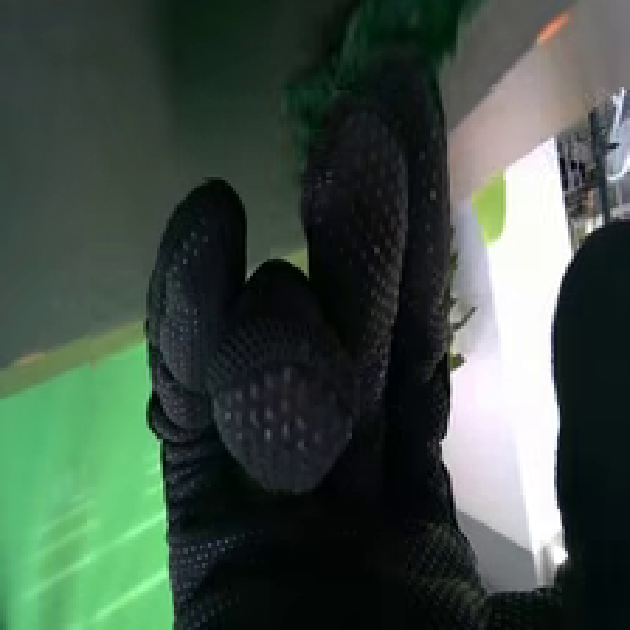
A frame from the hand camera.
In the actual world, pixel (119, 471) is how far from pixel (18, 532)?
Roughly 30.4 cm.

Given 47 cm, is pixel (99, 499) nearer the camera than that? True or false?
False.

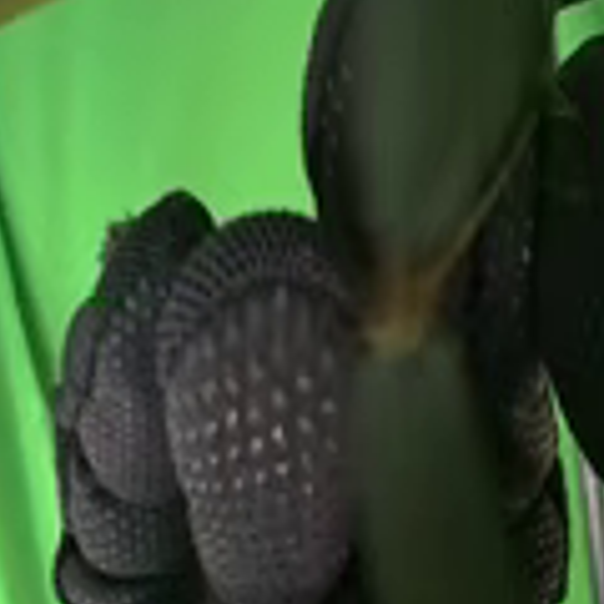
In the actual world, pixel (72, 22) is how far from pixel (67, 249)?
Roughly 25.8 cm.

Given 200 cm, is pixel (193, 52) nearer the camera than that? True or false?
True.

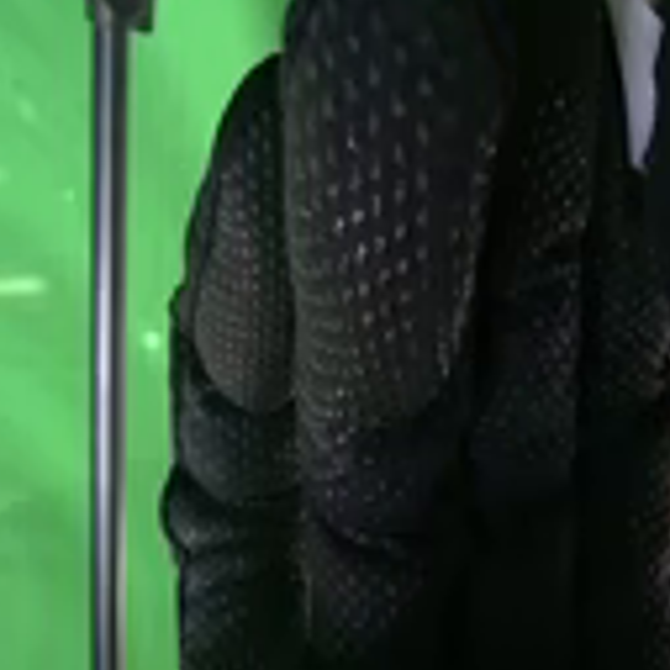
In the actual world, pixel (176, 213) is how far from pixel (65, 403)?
Roughly 27.1 cm.

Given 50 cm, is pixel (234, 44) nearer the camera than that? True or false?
False.

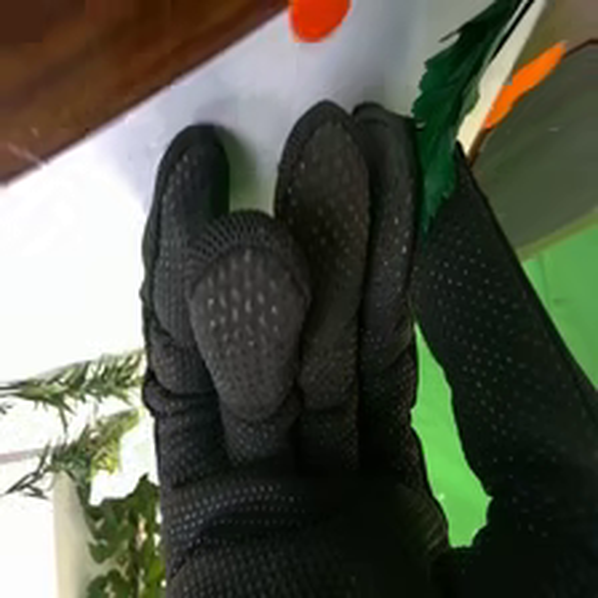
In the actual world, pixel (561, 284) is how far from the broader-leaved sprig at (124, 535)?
Roughly 315.3 cm.

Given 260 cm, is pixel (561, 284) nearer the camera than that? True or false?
True.

